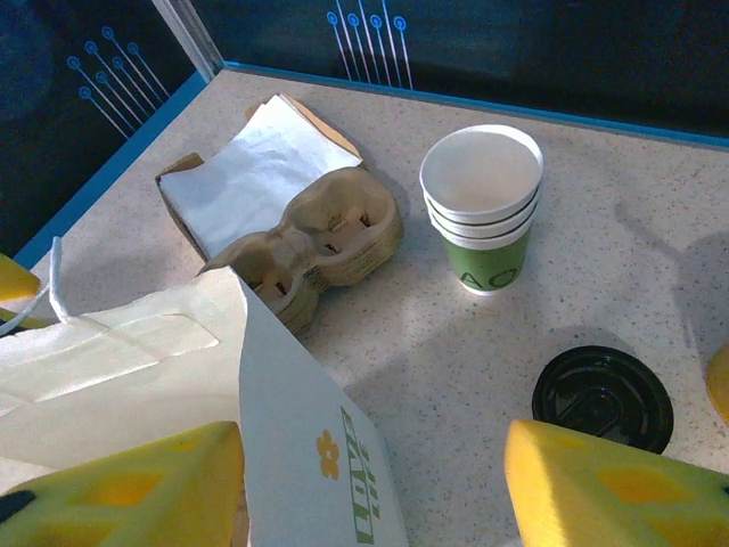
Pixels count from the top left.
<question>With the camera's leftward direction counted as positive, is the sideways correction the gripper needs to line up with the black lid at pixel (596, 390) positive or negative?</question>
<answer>negative</answer>
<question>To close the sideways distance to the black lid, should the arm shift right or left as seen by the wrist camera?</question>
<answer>right</answer>
